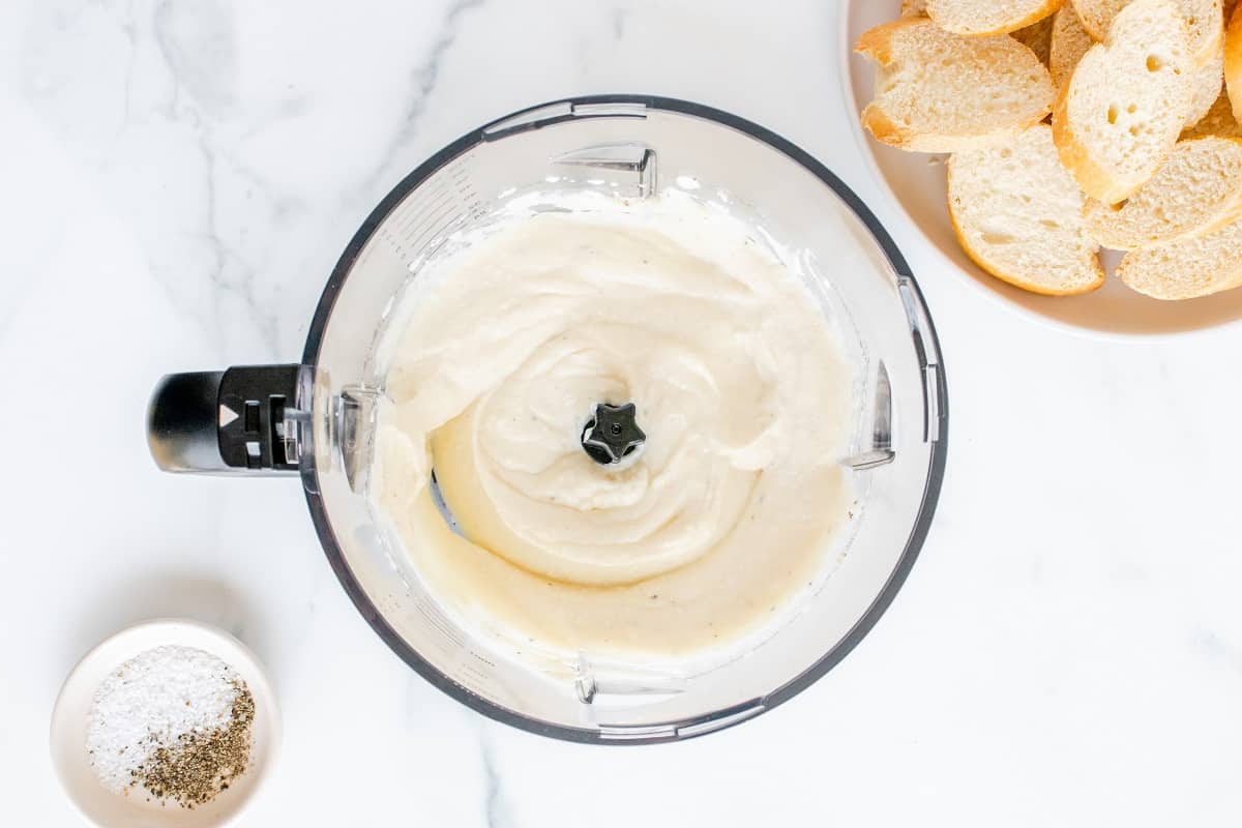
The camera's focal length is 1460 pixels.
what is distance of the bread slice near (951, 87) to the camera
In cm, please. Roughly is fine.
about 47 cm
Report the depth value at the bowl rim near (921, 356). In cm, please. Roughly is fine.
about 46 cm
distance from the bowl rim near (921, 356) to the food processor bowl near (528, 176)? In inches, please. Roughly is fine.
about 6 in
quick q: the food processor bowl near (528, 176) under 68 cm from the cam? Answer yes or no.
yes
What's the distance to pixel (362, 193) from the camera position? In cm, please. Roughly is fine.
about 52 cm
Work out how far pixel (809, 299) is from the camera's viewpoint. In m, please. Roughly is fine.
about 0.49 m
